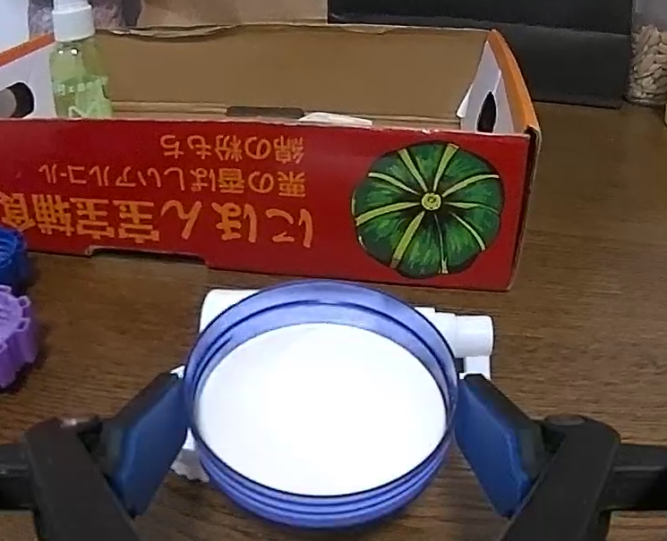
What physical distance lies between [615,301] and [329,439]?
17.9 centimetres

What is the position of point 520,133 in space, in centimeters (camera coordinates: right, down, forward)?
(7.0, -5.1, 24.0)

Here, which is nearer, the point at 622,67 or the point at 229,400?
the point at 229,400

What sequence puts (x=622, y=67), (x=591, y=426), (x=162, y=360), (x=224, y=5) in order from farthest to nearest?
1. (x=224, y=5)
2. (x=622, y=67)
3. (x=162, y=360)
4. (x=591, y=426)

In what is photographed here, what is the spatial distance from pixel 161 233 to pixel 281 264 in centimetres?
5.5

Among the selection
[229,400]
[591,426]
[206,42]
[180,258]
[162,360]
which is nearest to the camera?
[591,426]

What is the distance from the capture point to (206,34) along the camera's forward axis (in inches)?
18.32

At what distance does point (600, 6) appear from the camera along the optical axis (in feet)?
1.59

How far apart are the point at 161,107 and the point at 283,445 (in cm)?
41.2

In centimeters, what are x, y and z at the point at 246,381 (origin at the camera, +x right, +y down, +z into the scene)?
(-2.0, 2.6, 15.3)

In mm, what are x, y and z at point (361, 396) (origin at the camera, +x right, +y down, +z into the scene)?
(6, 29, 152)

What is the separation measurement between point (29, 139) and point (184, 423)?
19.4 centimetres

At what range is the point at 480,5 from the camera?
20.08 inches

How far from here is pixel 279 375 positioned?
0.15 meters

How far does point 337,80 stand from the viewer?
468 millimetres

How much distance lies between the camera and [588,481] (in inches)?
3.09

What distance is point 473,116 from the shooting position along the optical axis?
16.15 inches

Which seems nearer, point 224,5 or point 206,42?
point 206,42

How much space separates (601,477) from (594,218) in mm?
286

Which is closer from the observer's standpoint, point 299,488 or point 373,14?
point 299,488

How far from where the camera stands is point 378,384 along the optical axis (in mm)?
155

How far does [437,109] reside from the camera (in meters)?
0.47

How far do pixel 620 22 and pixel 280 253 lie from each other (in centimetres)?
38.5
